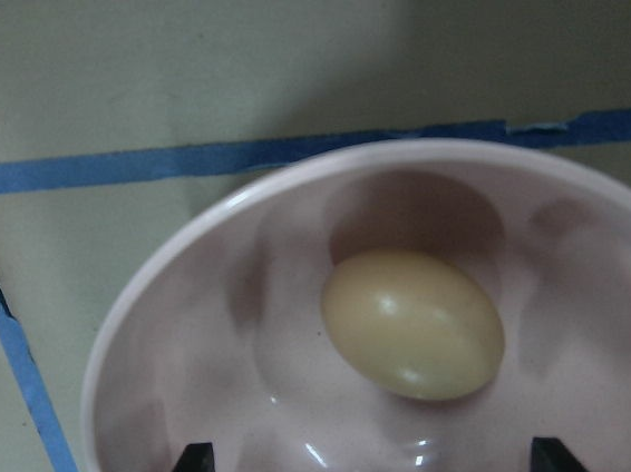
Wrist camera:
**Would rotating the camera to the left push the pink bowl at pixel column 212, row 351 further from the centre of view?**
no

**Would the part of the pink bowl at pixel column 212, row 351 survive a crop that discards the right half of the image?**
yes

